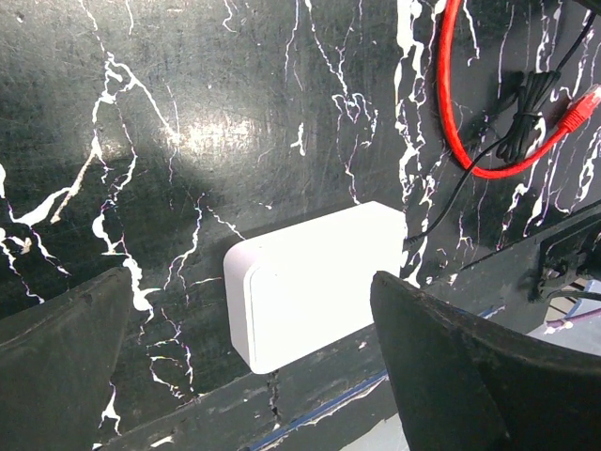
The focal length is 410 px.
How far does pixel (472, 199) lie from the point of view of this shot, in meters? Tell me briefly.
Along the camera's viewing axis, pixel (472, 199) is 0.310 meters out.

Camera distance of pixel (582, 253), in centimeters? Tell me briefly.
The distance between the lens and pixel (582, 253) is 44.3 centimeters.

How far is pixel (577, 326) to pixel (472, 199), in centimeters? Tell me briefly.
The Euclidean distance from pixel (577, 326) to pixel (472, 199) measures 36.7 centimeters.

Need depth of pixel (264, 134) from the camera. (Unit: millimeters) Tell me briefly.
Measured from the camera, pixel (264, 134) is 188 millimeters away.

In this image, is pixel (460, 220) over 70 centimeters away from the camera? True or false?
False

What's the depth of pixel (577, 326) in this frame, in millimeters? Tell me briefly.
Looking through the camera, pixel (577, 326) is about 556 millimeters away.

